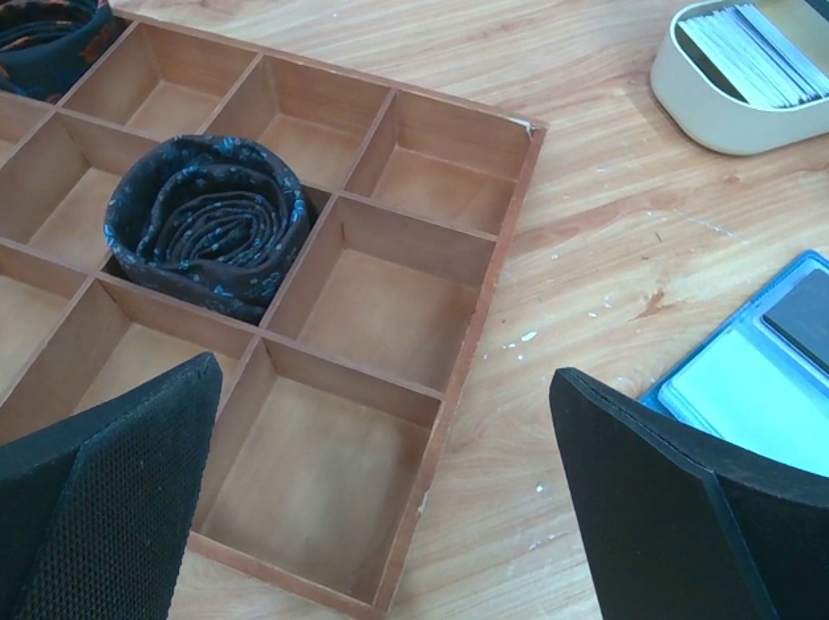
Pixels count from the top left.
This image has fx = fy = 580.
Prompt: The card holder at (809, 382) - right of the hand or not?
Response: Yes

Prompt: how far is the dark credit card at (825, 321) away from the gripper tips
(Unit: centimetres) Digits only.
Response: 27.3

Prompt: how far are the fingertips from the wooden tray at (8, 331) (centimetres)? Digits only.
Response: 24.3

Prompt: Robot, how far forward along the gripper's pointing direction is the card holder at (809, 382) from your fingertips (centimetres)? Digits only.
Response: 7.4

